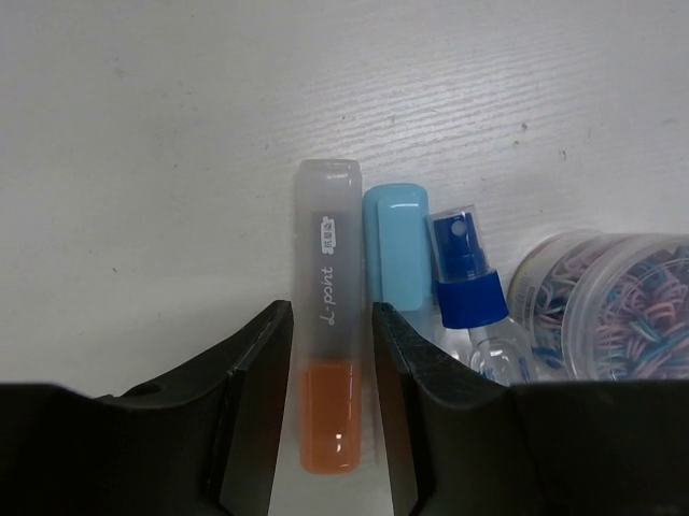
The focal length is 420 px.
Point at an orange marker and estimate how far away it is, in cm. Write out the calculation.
Pixel: (328, 301)
Opposite edges: (326, 473), (331, 160)
Apparent span = √((331 - 326)² + (473 - 160)²) = 313 px
Actual span ≈ 11.4 cm
Depth = focal length · actual span / apparent span = 420 · 11.4 / 313 = 15.3 cm
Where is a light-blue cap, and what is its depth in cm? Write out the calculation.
Pixel: (395, 209)
Opposite edges: (366, 249), (430, 246)
Apparent span = √((430 - 366)² + (249 - 246)²) = 64 px
Actual span ≈ 2.2 cm
Depth = focal length · actual span / apparent span = 420 · 2.2 / 64 = 14.4 cm
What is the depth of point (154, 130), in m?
0.16
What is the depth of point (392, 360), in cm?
9.2
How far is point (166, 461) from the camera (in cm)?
5.5
